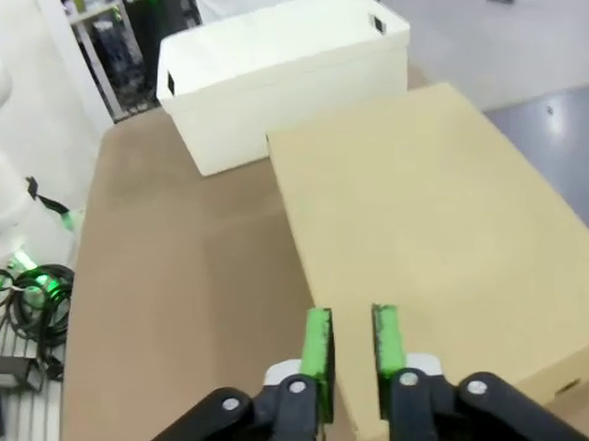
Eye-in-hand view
From the lens, the point at 66,108 is about 165 cm away.
Along the camera's viewing axis, the point at 357,151 is 42 cm out.
Of the pair the point at 164,29 and the point at 568,164, the one farther out is the point at 164,29.
The distance between the camera and the point at 337,152 comes out to 42 cm.
